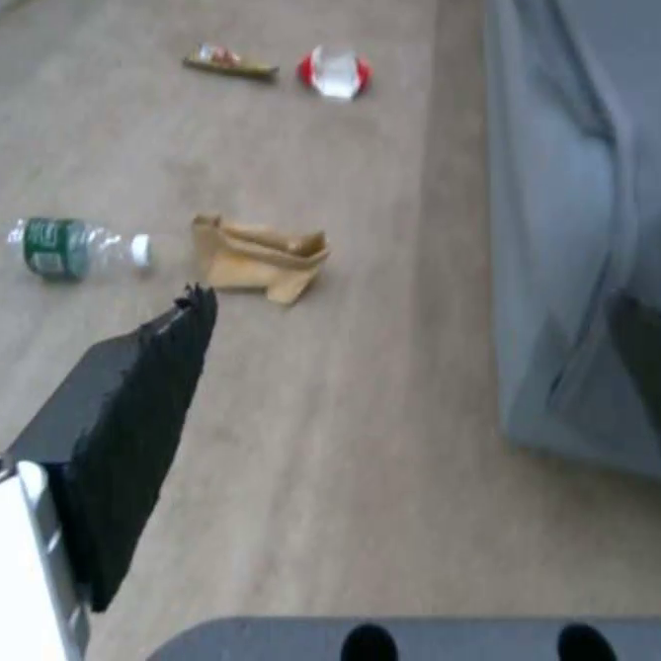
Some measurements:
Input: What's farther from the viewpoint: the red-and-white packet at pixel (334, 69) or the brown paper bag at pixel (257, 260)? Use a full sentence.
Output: Measured from the camera, the farther of the red-and-white packet at pixel (334, 69) and the brown paper bag at pixel (257, 260) is the red-and-white packet.
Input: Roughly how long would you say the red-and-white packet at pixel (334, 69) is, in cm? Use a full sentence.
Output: The longest measurement of the red-and-white packet at pixel (334, 69) is around 15.4 centimeters.
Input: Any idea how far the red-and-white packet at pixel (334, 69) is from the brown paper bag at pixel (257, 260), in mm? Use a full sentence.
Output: The segment joining the red-and-white packet at pixel (334, 69) and the brown paper bag at pixel (257, 260) has a length of 469 millimeters.
